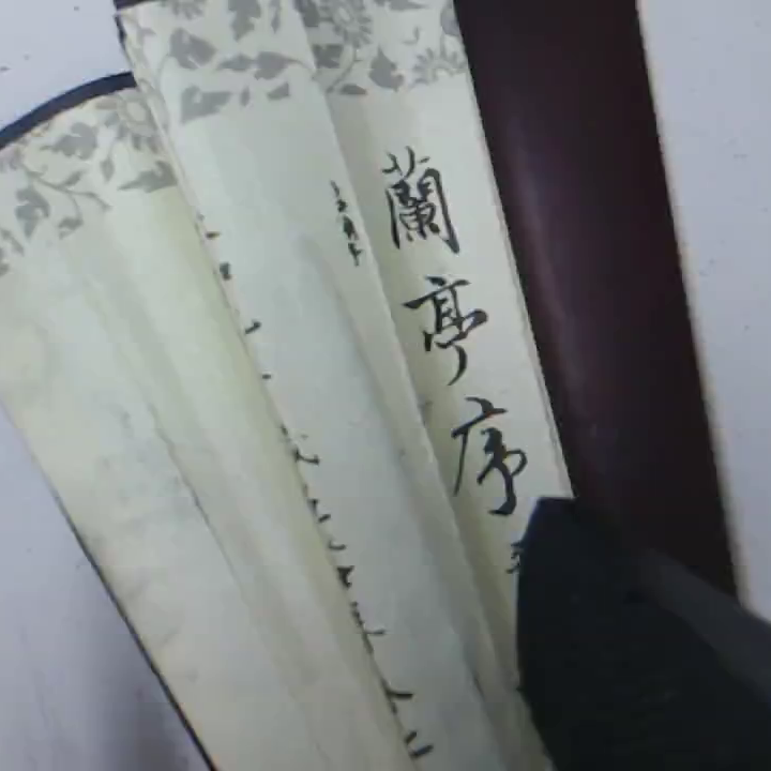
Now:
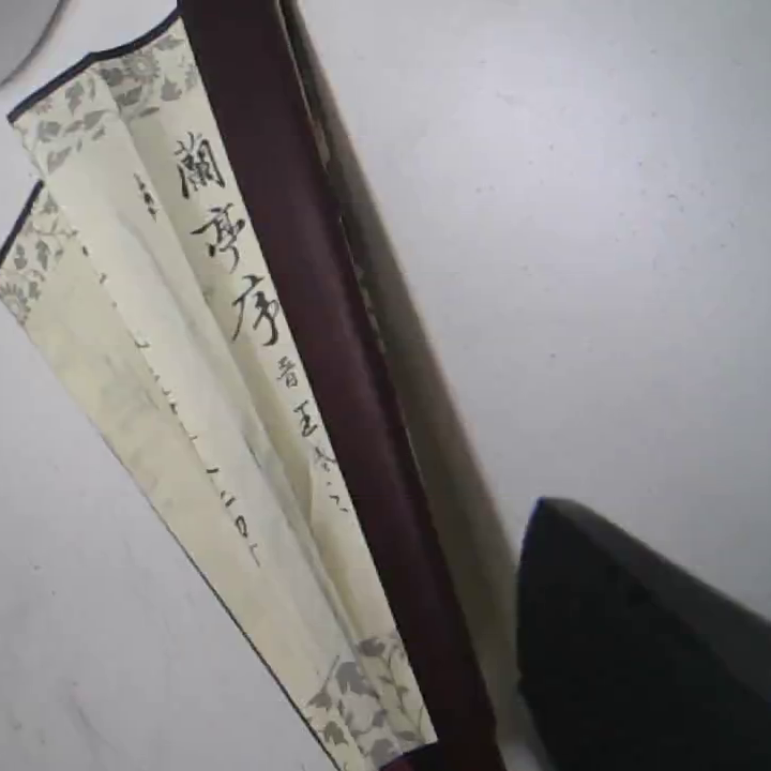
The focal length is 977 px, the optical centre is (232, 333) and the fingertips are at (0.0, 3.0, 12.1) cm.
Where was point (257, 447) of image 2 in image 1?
[488, 680]
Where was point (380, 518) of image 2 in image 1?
out of view
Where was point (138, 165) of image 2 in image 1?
[340, 170]
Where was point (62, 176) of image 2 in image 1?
[205, 134]
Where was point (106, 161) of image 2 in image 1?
[289, 142]
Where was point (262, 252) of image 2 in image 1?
[546, 386]
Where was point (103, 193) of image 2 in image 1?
[278, 192]
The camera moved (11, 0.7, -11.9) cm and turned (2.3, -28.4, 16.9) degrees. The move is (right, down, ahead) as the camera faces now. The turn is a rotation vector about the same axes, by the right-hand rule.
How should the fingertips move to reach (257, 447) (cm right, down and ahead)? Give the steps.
Match in image 1: (488, 680)
Lens distortion: small
Corrected for the turn = (488, 680) rotated by (-2.3, 28.4, -16.9) degrees = (1304, 647)
Shift in x = 1304 - 257 = 1047 px
Pixels from centre = 1304 - 232 = 1072 px
Depth = (focal length · move right - pixels from centre · move ahead) / shift = (977 · 11 - 1072 · (-11.9)) / 1047 = (10747 - (-12756.8)) / 1047 = 23503.8 / 1047 = 22.4 cm
Right of the camera = (x - centre x) · depth / focal length = (257 - 232) · 22.4 / 977 = 0.6 cm
Down from the camera = (y - centre y) · depth / focal length = (447 - 333) · 22.4 / 977 = 2.6 cm
Offset = (right, down, depth) - fingertips = (0.6, 2.6, 22.4) - (0.0, 3.0, 12.1) = (0.6, -0.4, 10.3) cm
If I closed now, would that point be between the fingertips? no
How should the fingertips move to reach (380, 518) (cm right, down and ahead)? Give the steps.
Match in image 1: out of view, so can't triangulate
Depth ≈ 20.3 cm
Right of the camera = (x - centre x) · depth / focal length = (380 - 232) · 20.3 / 977 = 3.1 cm
Down from the camera = (y - centre y) · depth / focal length = (518 - 333) · 20.3 / 977 = 3.8 cm
Offset = (right, down, depth) - fingertips = (3.1, 3.8, 20.3) - (0.0, 3.0, 12.1) = (3.1, 0.8, 8.2) cm
If I closed now, would that point be between the fingertips? no
